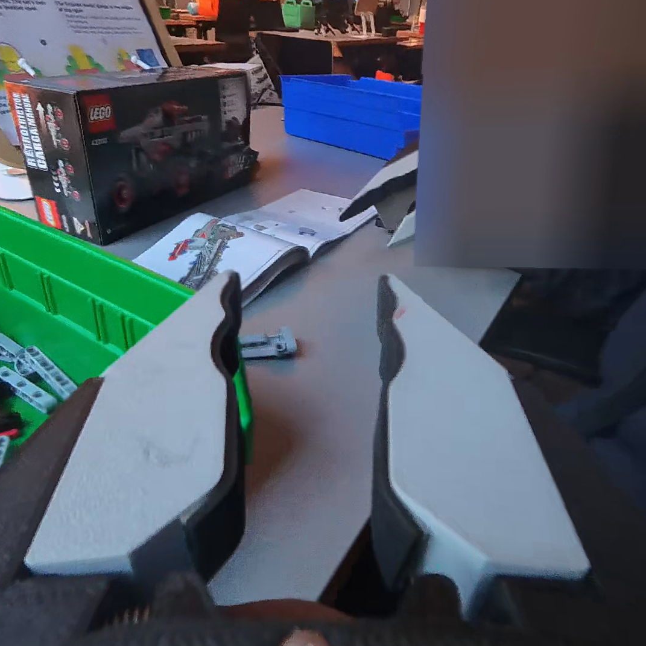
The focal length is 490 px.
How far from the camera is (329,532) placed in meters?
0.23

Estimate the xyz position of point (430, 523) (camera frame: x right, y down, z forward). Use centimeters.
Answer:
(1.4, 2.8, 6.8)

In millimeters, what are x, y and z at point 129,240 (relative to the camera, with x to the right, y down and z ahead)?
(-201, -86, 494)

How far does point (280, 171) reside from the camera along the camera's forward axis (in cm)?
74.5

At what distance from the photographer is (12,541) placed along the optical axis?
0.209 feet

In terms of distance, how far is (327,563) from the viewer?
0.22 meters

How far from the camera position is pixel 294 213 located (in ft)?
1.93

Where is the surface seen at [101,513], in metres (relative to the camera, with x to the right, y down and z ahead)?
(-0.032, 0.027, 0.068)

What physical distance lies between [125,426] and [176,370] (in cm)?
1.6

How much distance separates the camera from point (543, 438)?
3.21 inches

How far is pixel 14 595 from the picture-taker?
58 mm

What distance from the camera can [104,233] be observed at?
473 mm

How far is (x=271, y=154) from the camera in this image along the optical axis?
82.6 centimetres

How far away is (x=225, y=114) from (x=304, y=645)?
621mm
